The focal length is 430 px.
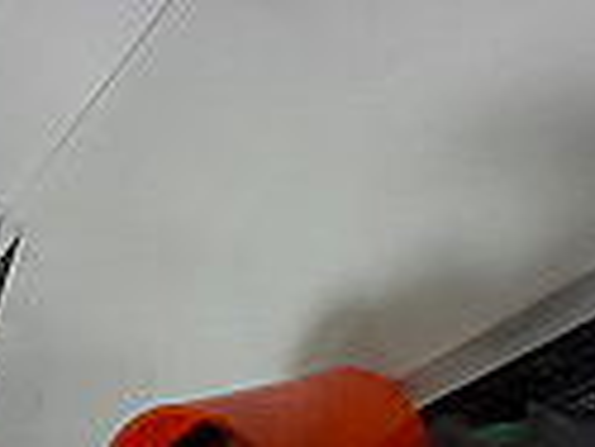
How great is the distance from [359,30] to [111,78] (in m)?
0.51

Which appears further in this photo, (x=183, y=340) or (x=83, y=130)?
(x=83, y=130)

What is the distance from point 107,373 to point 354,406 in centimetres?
24.7

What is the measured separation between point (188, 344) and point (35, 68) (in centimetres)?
56.7

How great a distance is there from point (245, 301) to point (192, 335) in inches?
2.04

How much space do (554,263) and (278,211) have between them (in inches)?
5.42

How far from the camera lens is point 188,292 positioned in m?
0.29

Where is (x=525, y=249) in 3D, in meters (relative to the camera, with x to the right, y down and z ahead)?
(0.081, 0.009, 0.147)

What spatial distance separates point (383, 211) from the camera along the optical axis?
0.611ft

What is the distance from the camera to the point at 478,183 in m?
0.16

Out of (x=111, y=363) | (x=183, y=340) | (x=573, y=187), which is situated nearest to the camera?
(x=573, y=187)

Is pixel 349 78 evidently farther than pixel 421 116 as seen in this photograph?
Yes

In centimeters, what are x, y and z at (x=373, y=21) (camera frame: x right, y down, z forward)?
(4.2, -11.2, 23.6)

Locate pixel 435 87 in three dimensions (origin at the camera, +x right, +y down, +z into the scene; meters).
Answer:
(0.058, -0.058, 0.178)

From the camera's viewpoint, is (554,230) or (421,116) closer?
(554,230)

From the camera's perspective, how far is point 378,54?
215 mm

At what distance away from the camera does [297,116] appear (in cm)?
24.6

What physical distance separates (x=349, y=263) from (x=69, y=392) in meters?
0.28

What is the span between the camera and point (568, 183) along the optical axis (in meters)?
0.14

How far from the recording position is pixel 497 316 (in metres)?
0.15

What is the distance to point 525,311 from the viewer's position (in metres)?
0.14

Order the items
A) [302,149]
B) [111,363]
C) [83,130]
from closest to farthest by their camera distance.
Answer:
[302,149]
[111,363]
[83,130]

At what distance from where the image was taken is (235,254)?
0.26 m
